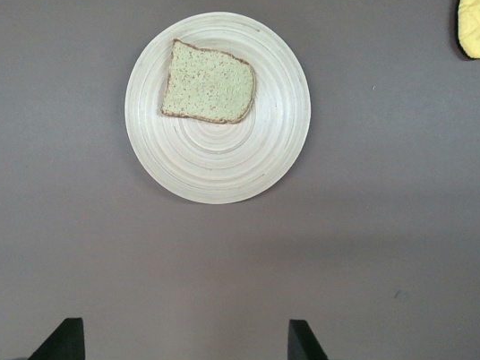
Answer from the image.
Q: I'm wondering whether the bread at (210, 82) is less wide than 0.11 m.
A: No.
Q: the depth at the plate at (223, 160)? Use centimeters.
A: 59.9 cm.
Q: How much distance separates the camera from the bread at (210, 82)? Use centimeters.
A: 56.0 cm.
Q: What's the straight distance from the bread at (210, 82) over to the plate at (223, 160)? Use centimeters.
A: 12.9 cm.
